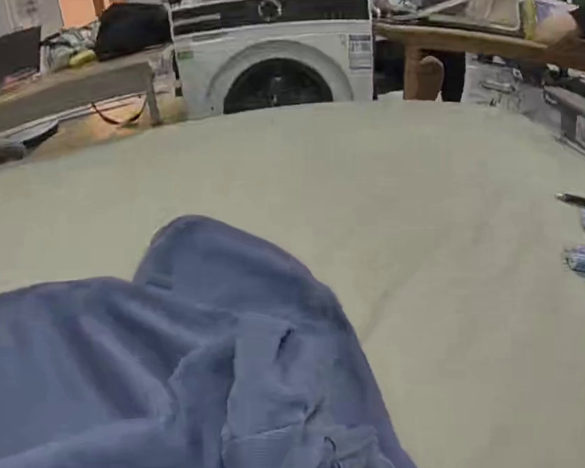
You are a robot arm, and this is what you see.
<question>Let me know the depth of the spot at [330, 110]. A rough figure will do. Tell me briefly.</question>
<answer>Close to 87 cm.</answer>
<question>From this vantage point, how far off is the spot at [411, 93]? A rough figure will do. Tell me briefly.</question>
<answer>About 122 cm.</answer>
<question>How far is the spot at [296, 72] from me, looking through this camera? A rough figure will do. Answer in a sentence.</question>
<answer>Its depth is about 117 cm.</answer>
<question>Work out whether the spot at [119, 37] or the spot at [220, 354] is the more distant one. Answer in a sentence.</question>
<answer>The spot at [119, 37] is farther.</answer>
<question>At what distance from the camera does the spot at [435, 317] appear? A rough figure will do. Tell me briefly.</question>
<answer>Maybe 30 cm.</answer>
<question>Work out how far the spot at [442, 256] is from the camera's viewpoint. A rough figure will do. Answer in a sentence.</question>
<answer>The camera is 37 cm from the spot at [442, 256].</answer>
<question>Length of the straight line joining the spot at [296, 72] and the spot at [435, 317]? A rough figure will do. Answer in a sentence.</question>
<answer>It comes to 104 cm.</answer>
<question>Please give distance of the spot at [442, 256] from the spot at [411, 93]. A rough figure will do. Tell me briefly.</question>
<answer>Estimated: 101 cm.</answer>
